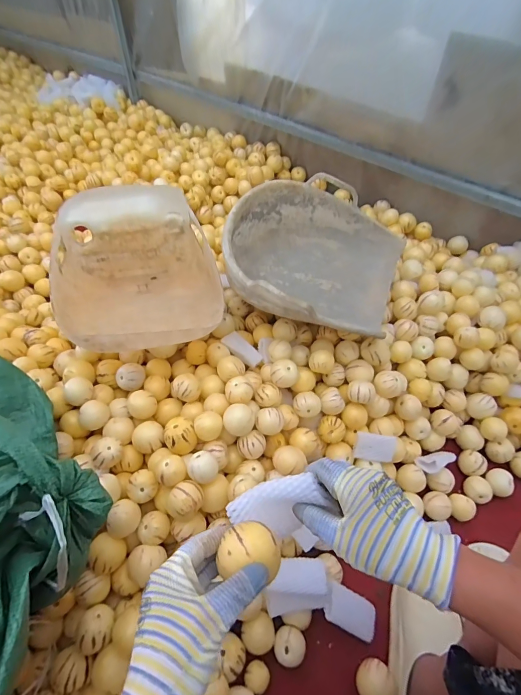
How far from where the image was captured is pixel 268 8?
1143 millimetres

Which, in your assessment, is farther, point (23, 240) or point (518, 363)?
point (23, 240)

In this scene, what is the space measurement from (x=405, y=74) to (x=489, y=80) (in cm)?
23.1

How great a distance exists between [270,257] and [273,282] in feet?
0.372

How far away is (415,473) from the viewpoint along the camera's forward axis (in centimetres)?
79.7

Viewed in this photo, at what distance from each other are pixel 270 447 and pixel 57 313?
0.496 metres

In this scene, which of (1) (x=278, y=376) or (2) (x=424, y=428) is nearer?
(1) (x=278, y=376)

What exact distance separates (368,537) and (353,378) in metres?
0.523

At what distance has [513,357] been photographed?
885 mm

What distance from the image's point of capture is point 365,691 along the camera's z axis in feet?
1.954

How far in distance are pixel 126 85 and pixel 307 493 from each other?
82.94 inches

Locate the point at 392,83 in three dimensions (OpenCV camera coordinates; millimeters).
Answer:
(393, -786, 1060)

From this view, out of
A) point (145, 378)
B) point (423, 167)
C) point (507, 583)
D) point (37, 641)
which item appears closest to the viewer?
point (507, 583)

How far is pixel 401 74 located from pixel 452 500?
1153 millimetres

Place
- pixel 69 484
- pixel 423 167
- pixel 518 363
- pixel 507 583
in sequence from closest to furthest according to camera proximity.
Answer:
pixel 507 583 < pixel 69 484 < pixel 518 363 < pixel 423 167

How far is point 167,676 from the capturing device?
0.241 metres

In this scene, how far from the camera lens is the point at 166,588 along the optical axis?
0.280 metres

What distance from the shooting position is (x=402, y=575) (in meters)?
0.294

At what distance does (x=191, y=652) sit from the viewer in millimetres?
248

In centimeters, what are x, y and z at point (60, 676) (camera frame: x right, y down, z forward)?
(-29.7, 49.0, 53.0)

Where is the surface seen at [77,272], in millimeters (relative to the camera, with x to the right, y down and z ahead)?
(-459, -188, 891)

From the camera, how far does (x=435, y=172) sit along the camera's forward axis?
3.807 feet
